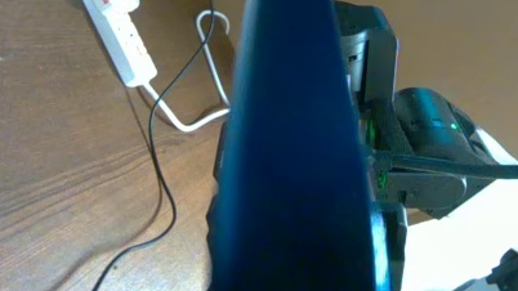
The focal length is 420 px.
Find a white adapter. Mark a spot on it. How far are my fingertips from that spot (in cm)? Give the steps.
Where the fingertips would meet: pixel (286, 241), depth ≈ 9.5 cm
White adapter: pixel (111, 0), depth ≈ 57.0 cm
Ahead = object depth - fingertip depth = 57.0 - 9.5 = 47.5 cm
Right of the fingertips ≈ -24.4 cm
Down from the fingertips ≈ -16.1 cm
Straight-line distance = sqrt(ahead^2 + right^2 + down^2) = sqrt(47.5^2 + (-24.4)^2 + (-16.1)^2) = 55.8 cm
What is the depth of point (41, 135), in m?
0.435
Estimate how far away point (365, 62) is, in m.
0.246
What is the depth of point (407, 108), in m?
0.292
